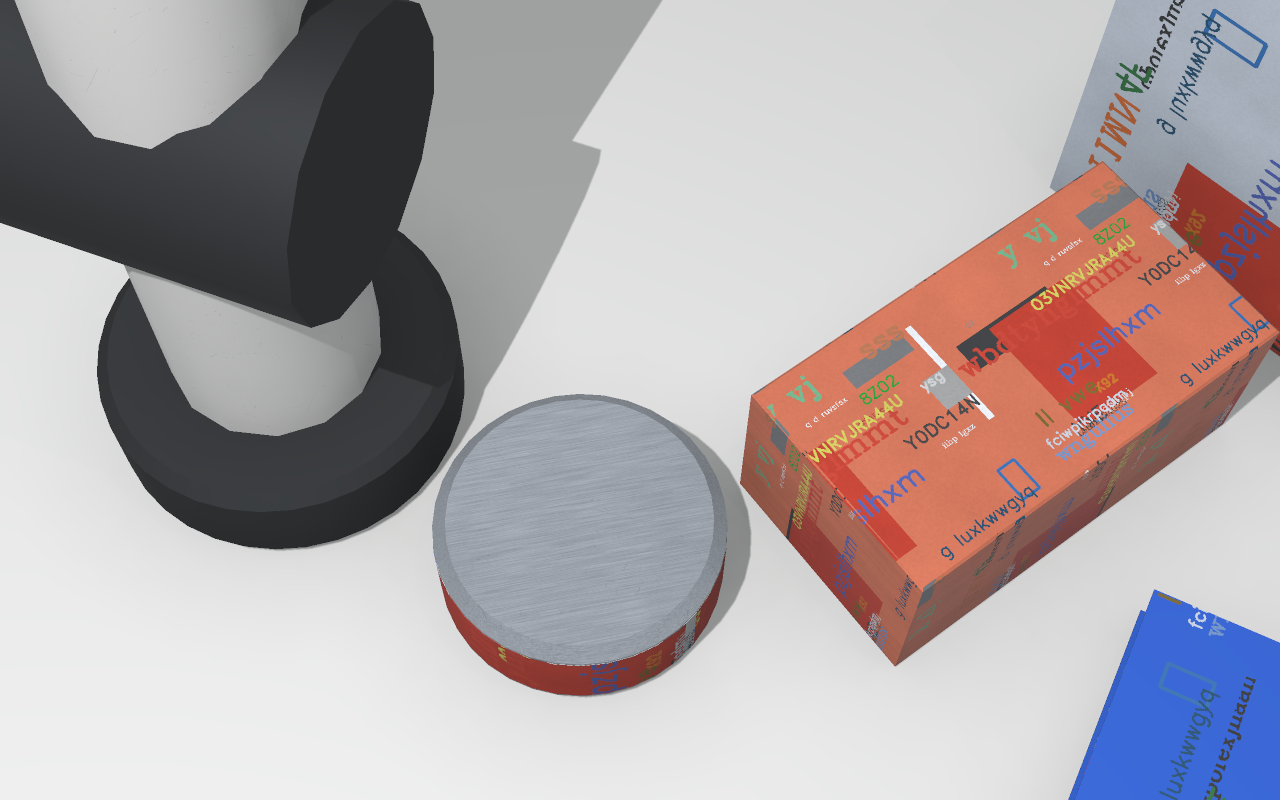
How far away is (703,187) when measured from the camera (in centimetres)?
63.1

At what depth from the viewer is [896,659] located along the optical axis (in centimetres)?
54.7

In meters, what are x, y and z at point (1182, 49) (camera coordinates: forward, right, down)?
(0.540, 0.156, -0.101)

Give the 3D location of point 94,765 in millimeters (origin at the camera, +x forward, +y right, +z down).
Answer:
(537, -156, 105)

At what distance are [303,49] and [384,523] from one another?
19.2 cm

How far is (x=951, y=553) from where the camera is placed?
50.4cm

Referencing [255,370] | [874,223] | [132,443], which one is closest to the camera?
[255,370]

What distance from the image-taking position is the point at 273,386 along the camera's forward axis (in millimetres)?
522

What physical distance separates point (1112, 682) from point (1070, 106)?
0.209 m

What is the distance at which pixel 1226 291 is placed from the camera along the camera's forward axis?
54.4 cm

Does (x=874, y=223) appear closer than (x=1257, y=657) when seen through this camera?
No

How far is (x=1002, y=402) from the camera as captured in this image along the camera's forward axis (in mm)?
526

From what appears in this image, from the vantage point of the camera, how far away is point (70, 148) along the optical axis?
428 millimetres

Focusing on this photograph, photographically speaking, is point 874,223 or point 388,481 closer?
point 388,481

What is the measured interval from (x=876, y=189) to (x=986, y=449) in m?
0.142

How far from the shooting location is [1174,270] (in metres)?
0.547

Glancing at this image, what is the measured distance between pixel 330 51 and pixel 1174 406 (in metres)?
0.257

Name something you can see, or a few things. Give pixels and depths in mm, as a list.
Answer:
- can (580, 544): 532 mm
